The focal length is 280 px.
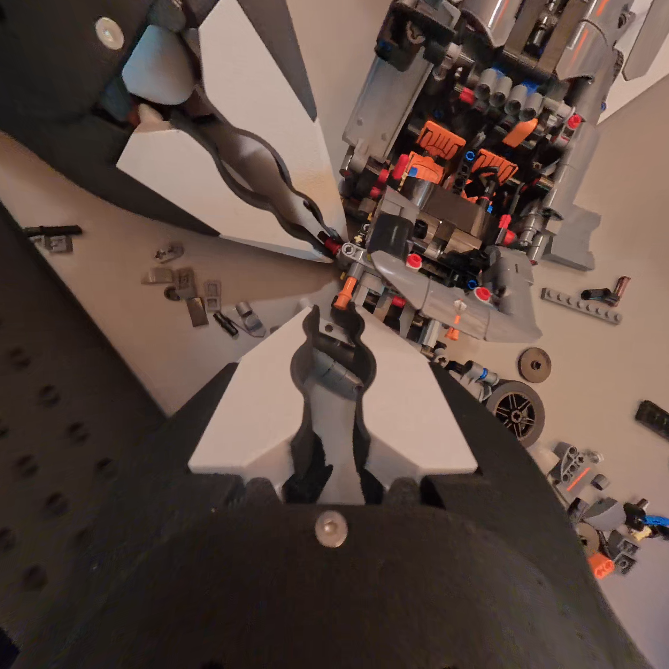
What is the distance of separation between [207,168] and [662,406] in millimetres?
328

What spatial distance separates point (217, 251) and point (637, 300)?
29.8cm

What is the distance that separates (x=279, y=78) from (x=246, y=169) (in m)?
0.081

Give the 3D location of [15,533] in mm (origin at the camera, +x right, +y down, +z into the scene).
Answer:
(-141, 88, 124)

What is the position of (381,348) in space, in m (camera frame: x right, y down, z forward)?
(0.017, 0.005, 0.101)

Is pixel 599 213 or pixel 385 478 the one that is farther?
pixel 599 213

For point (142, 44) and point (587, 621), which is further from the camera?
point (142, 44)

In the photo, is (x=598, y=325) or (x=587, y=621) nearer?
(x=587, y=621)

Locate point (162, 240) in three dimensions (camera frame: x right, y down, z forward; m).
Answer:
(-0.098, -0.054, 0.161)

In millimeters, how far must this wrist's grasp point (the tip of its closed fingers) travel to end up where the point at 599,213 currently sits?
217

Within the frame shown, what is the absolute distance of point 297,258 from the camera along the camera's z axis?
0.565 ft

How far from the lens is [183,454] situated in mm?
65

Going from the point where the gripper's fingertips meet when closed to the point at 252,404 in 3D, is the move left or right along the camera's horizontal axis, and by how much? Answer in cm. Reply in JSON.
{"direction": "left", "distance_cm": 2.3}

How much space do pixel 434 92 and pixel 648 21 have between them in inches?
3.70

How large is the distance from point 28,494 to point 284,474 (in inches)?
5.55

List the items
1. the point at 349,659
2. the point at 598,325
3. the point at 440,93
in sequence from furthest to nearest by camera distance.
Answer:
the point at 598,325, the point at 440,93, the point at 349,659

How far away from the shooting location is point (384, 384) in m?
0.086

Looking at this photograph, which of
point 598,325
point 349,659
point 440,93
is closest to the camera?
point 349,659

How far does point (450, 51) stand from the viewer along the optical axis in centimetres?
12.8

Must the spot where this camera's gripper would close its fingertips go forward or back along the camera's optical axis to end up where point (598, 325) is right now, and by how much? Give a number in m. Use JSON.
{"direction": "forward", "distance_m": 0.050}

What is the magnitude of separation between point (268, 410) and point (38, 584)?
153mm

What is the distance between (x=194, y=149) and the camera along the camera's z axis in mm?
103

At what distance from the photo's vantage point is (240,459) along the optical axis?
64mm

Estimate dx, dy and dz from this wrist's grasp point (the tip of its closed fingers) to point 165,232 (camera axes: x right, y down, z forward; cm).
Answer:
(-9.8, -4.3, 0.9)

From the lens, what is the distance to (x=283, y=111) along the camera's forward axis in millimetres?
104

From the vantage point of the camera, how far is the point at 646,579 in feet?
0.642

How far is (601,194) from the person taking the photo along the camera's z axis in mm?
209
